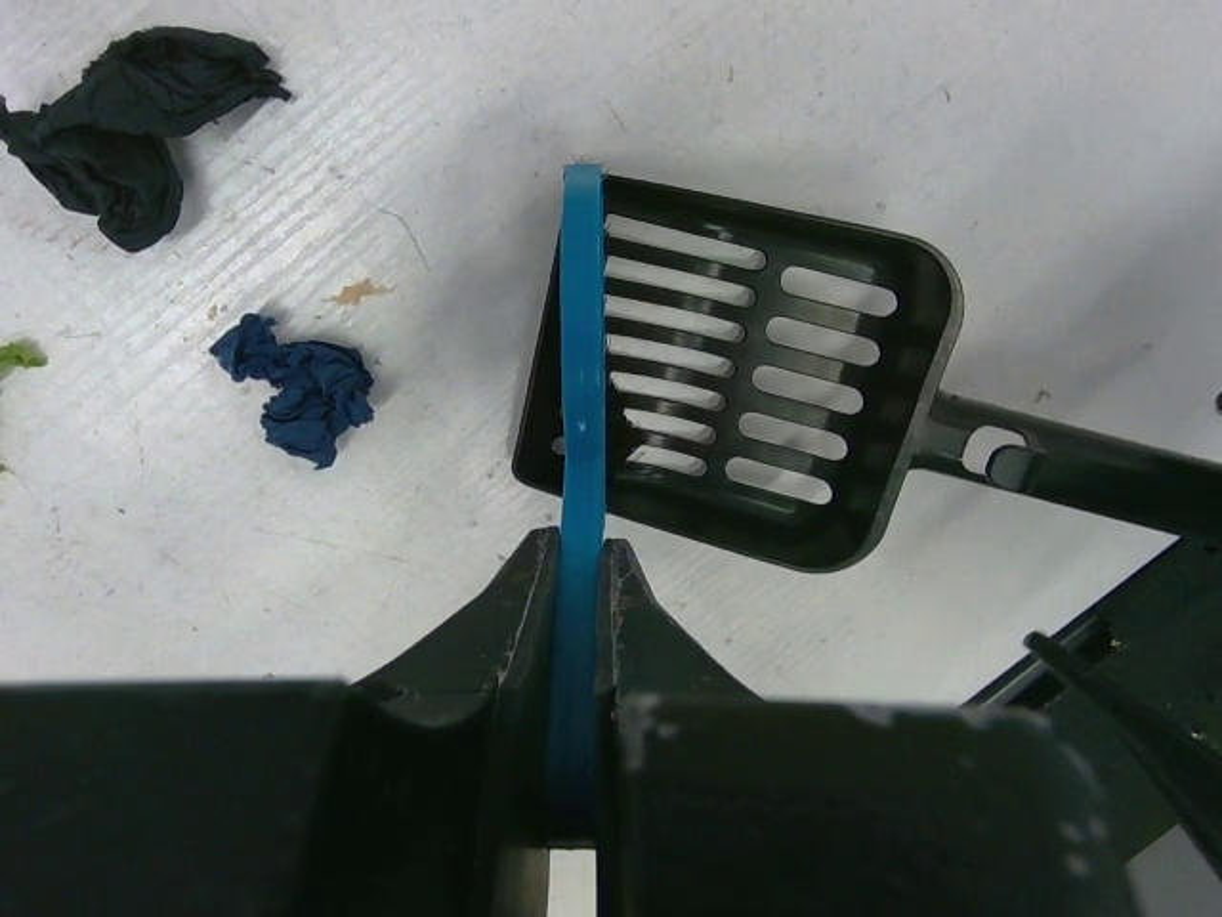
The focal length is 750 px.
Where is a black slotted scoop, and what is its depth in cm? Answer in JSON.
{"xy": [778, 339], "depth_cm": 24.2}
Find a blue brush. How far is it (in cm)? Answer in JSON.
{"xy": [583, 342], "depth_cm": 13.2}
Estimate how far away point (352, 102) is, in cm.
19.8
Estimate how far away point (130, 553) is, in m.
0.227
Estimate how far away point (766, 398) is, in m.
0.244
